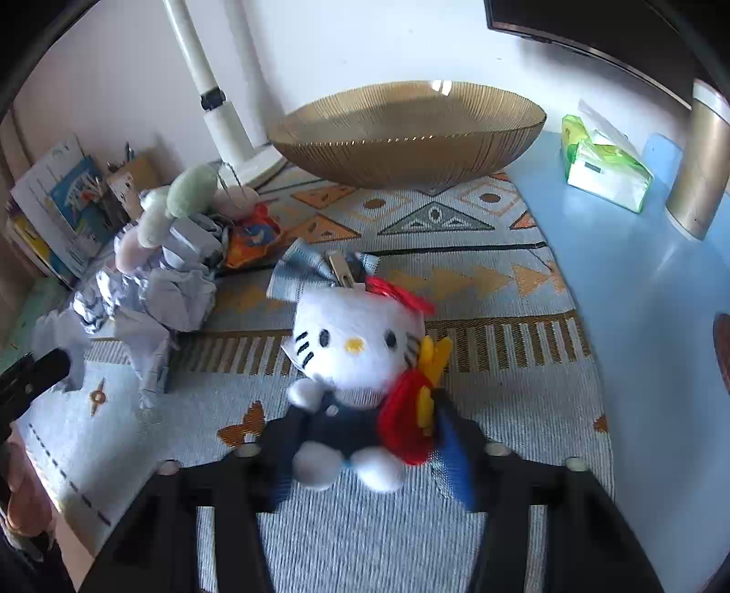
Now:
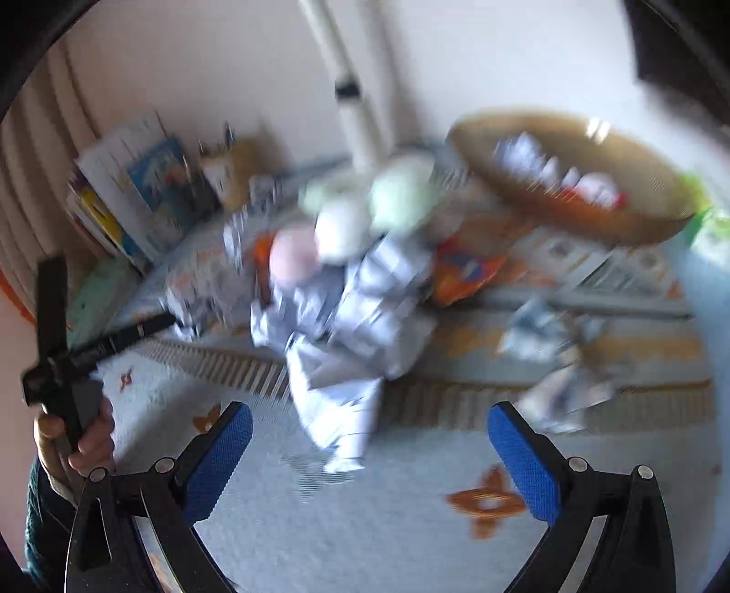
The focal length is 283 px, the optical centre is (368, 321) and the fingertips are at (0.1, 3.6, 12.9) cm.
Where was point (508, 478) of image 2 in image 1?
[264, 413]
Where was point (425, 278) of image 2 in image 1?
[216, 248]
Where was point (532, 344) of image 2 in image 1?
[294, 289]
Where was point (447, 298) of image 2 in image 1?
[236, 262]
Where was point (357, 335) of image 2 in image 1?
[152, 301]
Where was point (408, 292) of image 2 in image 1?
[201, 261]
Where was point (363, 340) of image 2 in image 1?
[155, 304]
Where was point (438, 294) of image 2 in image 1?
[229, 260]
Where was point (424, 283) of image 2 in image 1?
[218, 252]
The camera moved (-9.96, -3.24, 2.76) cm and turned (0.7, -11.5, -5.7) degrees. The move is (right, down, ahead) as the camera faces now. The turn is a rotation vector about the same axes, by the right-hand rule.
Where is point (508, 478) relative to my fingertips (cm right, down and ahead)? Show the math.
Match in image 1: (264, 413)
Lens distortion: too large to triangulate
Estimated depth: about 11.3 cm
Right of the camera: about 7.0 cm
Down from the camera: about 7.9 cm
Offset = (right, down, depth) - fingertips = (7.0, 7.9, 11.3) - (0.1, 3.6, 12.9) = (6.9, 4.3, -1.6) cm
Would the fingertips close on that exact spot? no
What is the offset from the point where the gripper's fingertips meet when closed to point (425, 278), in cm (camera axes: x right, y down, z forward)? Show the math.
Match in image 1: (216, 248)
Lens distortion: too large to triangulate
Estimated depth: about 16.1 cm
Right of the camera = (x - centre x) * depth / focal length = (425 - 368) * 16.1 / 283 = 3.2 cm
Down from the camera = (y - centre y) * depth / focal length = (278 - 321) * 16.1 / 283 = -2.4 cm
Offset = (right, down, depth) - fingertips = (3.2, -2.4, 16.1) - (0.1, 3.6, 12.9) = (3.1, -6.0, 3.2) cm
Would the fingertips close on that exact spot? no
